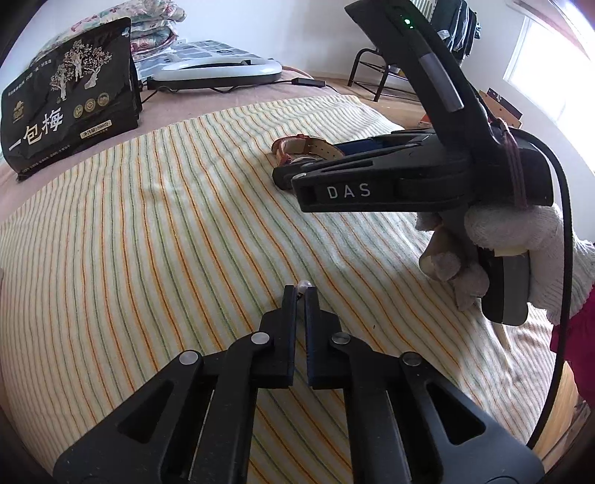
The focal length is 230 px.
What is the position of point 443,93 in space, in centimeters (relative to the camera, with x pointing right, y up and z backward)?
(5.5, 5.3, -6.1)

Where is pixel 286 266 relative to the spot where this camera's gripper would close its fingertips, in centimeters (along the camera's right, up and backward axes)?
(-0.6, 1.7, -0.3)

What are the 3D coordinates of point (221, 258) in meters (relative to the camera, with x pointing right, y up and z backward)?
(-0.044, -0.014, -0.128)

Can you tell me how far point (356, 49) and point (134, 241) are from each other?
220.7 centimetres

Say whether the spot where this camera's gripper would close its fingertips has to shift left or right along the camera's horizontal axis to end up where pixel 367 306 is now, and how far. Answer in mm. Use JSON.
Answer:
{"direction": "right", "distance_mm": 41}

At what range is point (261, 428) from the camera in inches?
3.07

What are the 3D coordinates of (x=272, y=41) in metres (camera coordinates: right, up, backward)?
(-0.178, 1.354, -1.184)

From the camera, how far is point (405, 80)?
71.63 inches

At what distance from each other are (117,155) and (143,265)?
0.466 ft

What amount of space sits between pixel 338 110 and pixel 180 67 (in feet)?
1.18

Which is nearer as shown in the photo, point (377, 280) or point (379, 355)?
point (379, 355)

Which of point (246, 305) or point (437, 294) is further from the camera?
point (437, 294)

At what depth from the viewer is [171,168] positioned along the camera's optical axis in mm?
164

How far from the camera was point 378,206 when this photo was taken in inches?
3.58

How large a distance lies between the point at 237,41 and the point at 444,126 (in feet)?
5.38

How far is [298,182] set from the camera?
10.7 cm

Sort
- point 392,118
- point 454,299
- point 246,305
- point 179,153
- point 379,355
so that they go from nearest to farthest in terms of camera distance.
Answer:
point 379,355 < point 246,305 < point 454,299 < point 179,153 < point 392,118

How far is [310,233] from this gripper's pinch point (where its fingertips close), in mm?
42

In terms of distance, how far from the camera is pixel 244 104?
0.872 feet

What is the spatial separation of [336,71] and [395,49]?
209.1 cm

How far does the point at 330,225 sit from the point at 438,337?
109mm

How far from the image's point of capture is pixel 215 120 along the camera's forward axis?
220 mm

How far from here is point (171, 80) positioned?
0.25 m

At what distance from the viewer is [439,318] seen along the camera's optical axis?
0.13 meters

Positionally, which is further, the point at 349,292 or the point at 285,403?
the point at 349,292

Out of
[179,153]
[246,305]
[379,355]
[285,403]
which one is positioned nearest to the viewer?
[379,355]

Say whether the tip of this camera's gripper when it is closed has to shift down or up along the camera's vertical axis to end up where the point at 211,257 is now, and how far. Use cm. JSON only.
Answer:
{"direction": "up", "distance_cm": 2.2}
